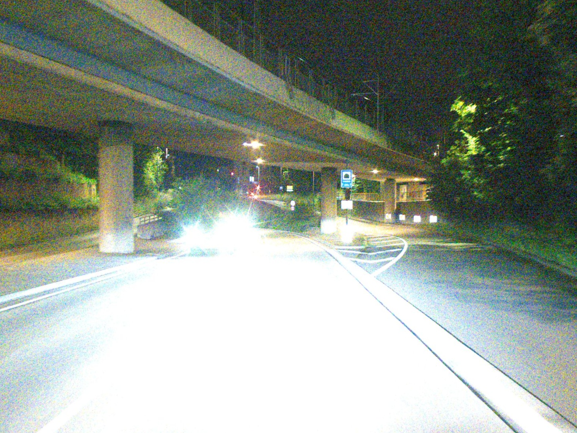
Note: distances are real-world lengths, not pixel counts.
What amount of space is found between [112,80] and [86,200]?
32.0 m

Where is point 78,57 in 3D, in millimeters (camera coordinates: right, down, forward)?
(-5555, -4021, 17297)

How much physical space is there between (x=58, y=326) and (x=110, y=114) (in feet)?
51.9

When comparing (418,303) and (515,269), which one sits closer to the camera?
(418,303)

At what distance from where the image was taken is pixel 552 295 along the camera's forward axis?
12.3 metres

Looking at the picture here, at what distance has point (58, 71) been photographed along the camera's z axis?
1657 cm

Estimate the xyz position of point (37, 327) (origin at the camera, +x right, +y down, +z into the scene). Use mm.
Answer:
(-3541, 1491, 9225)

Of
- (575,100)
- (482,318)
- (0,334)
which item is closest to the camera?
(0,334)

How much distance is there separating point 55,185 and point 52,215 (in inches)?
201

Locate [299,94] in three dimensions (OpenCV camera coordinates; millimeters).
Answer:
(511, -5441, 30112)

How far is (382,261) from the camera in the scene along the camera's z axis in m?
21.6

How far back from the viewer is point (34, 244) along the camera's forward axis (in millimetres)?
33201

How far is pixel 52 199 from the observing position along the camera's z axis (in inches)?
1714

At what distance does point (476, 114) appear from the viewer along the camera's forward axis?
95.2 ft

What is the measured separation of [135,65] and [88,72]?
2.00 meters

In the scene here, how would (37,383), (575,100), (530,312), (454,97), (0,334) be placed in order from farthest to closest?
(454,97) → (575,100) → (530,312) → (0,334) → (37,383)

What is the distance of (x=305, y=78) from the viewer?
32169mm

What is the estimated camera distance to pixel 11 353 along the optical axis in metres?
7.45

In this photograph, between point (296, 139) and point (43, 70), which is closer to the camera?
point (43, 70)

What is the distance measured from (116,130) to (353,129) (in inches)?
677

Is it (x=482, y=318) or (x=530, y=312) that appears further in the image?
(x=530, y=312)

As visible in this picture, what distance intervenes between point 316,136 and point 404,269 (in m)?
20.7

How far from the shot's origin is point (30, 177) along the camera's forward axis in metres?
41.9
